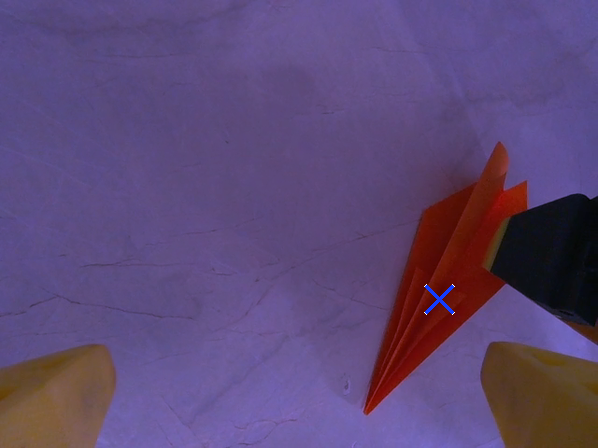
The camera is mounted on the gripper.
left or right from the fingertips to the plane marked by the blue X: right
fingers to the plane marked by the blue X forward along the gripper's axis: 14.0 cm
